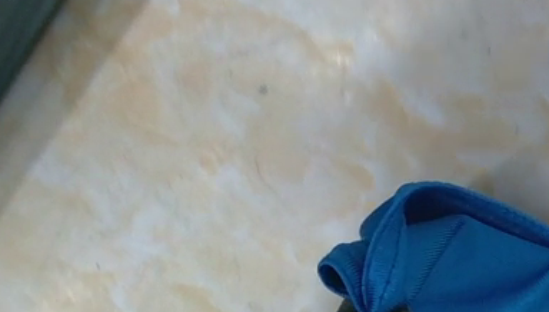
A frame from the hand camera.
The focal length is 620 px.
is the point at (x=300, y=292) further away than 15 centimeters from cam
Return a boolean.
true
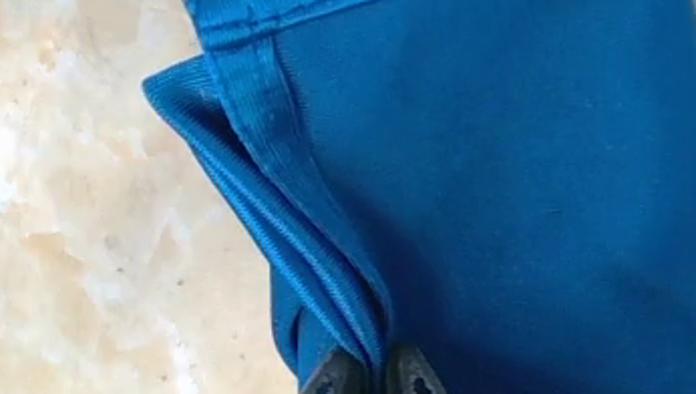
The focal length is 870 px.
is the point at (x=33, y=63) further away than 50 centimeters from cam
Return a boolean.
false
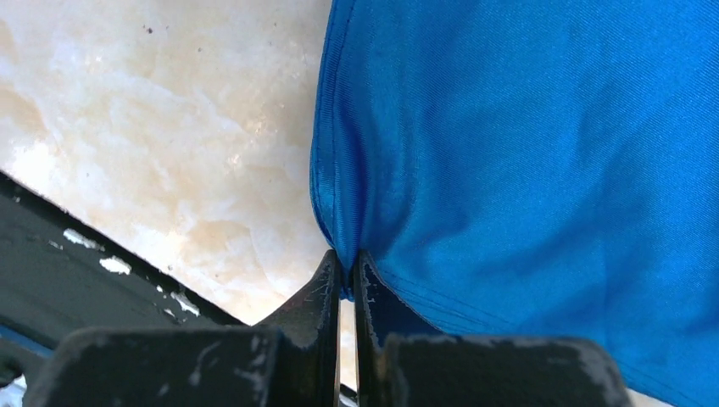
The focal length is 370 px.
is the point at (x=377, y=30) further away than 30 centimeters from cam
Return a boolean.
false
